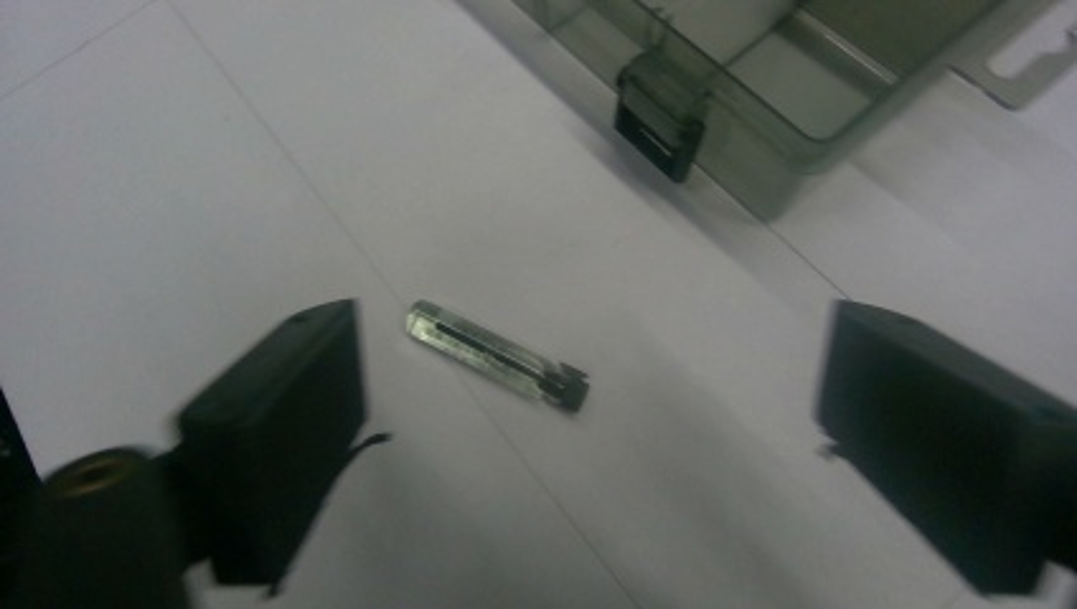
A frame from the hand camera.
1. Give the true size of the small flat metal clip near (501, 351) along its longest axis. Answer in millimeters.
54 mm
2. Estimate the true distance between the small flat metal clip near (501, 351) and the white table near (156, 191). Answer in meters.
0.129 m
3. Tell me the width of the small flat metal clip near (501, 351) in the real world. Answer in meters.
0.012 m
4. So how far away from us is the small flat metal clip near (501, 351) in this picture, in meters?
0.149 m
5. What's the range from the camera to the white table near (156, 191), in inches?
7.1 in
